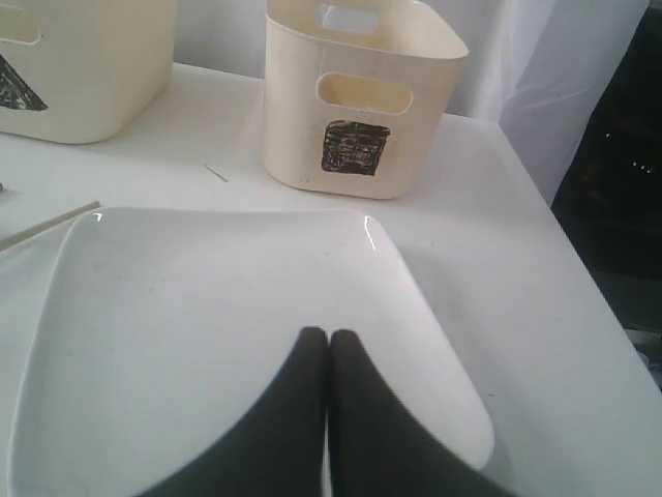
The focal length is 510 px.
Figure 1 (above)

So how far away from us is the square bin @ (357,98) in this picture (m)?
0.52 meters or so.

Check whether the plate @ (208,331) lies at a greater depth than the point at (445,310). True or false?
False

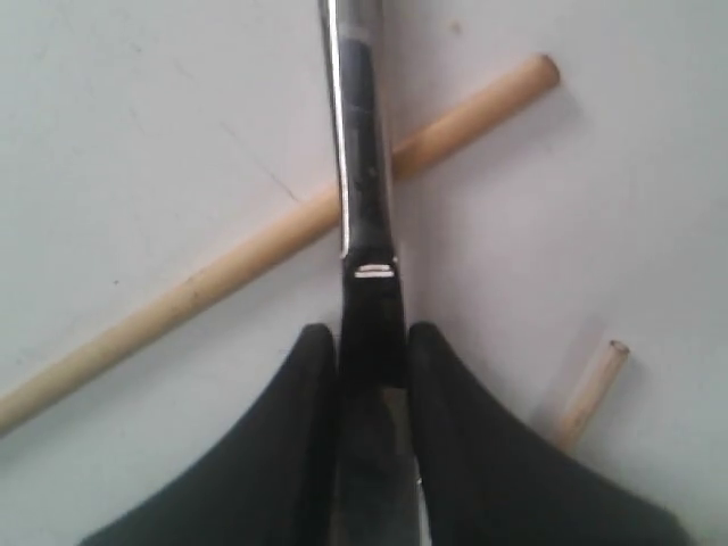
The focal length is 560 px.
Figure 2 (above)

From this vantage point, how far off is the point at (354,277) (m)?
I'd say 0.11 meters.

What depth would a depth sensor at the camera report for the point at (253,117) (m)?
Depth: 0.11 meters.

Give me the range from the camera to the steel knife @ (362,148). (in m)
That's 0.11 meters.

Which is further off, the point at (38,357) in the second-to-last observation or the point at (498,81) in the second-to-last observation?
Probably the point at (498,81) in the second-to-last observation.

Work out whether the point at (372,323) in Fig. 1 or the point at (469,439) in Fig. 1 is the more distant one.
I think the point at (372,323) in Fig. 1.

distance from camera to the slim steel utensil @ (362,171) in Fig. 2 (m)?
Somewhere near 0.11 meters.

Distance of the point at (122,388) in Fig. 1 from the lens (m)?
Looks like 0.29 meters.

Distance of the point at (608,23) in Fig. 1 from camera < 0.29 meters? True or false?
False

